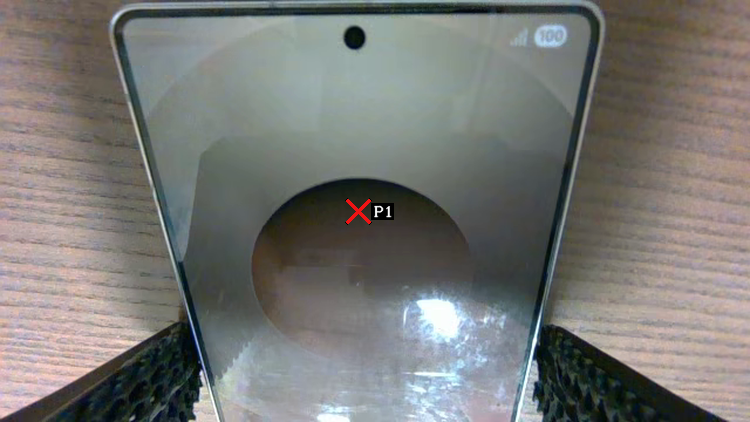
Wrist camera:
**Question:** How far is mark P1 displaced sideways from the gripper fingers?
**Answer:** Approximately 3mm left.

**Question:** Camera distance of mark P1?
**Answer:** About 77mm from the camera.

